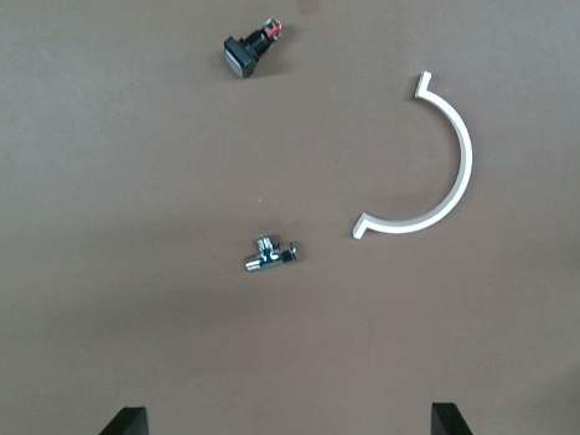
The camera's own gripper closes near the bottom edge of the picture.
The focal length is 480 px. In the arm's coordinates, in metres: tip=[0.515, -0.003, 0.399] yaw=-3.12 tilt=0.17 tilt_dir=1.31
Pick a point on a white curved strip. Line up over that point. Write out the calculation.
White curved strip: pixel (366, 222)
Where the gripper would land: (330, 200)
Offset right in the picture: about 0.041 m
Offset up in the picture: about -0.022 m
Picture right, in the arm's axes = (cos(yaw), sin(yaw)) = (cos(-3.12), sin(-3.12)) = (-1.000, -0.022)
Picture up, in the arm's axes = (-sin(yaw), cos(yaw)) = (0.022, -1.000)
Move = offset right * picture right + offset up * picture up = 0.041 * (-1.000, -0.022) + (-0.022) * (0.022, -1.000) = (-0.041, 0.021) m
New position = tip + move = (0.515, -0.003) + (-0.041, 0.021) = (0.474, 0.018) m
Distance to move = sqrt((-0.041)^2 + 0.021^2) = 0.046 m
Lined up already (within 0.02 m)? 0.046 >= 0.02, so no
